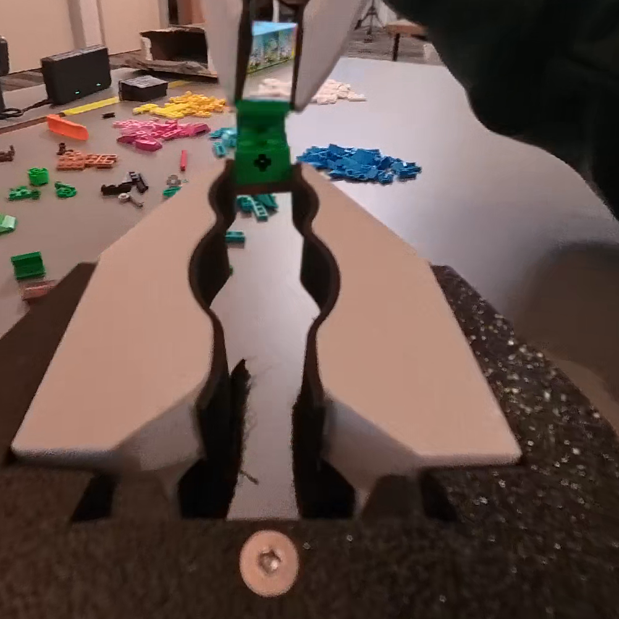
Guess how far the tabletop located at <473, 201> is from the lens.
Roughly 400 millimetres
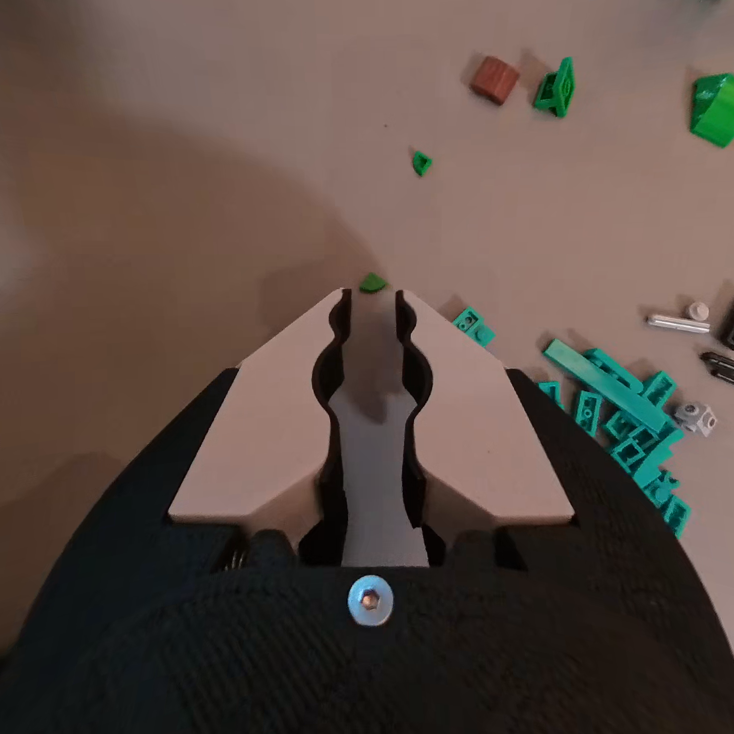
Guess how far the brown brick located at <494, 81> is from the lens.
Roughly 154 millimetres
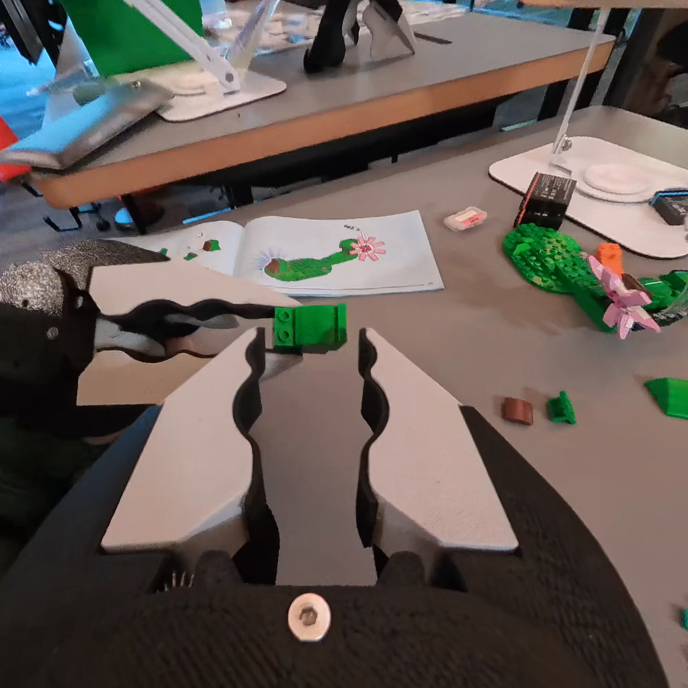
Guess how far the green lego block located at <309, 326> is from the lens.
Roughly 145 millimetres
